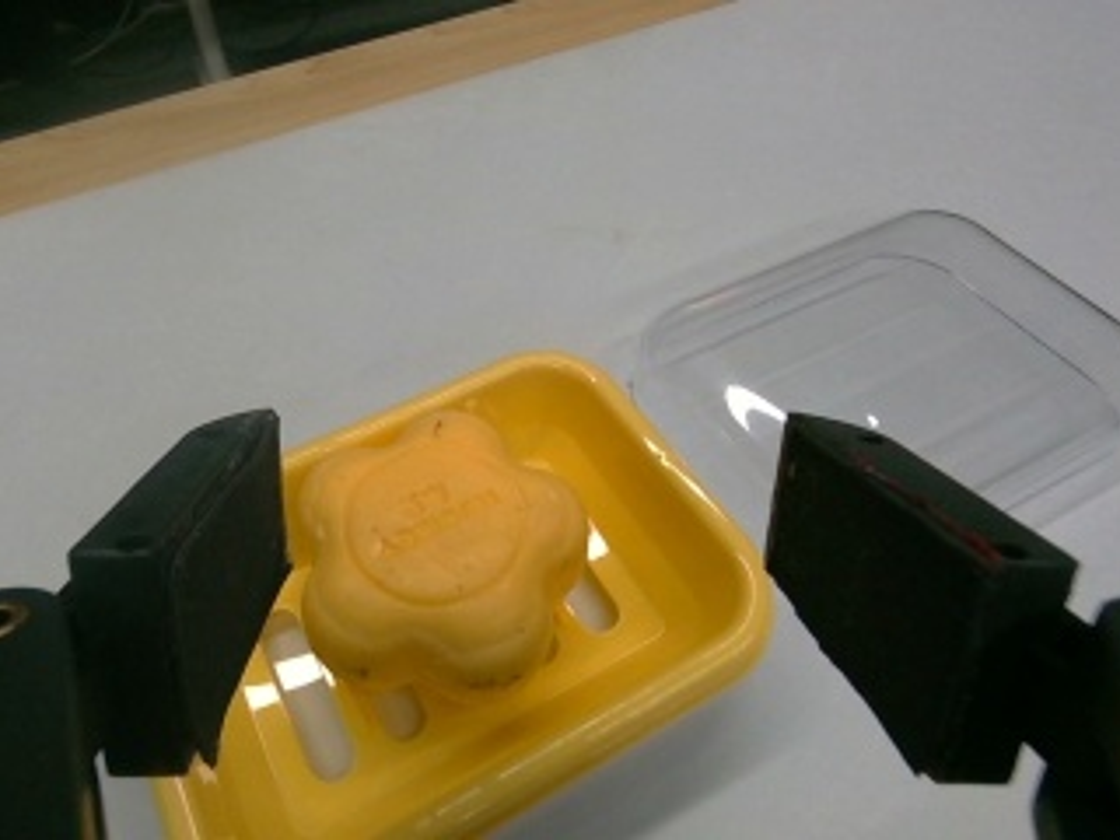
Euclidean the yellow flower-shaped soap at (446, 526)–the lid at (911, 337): 18.4 cm
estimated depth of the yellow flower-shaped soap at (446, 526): 15.6 cm
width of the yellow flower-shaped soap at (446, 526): 5.5 cm
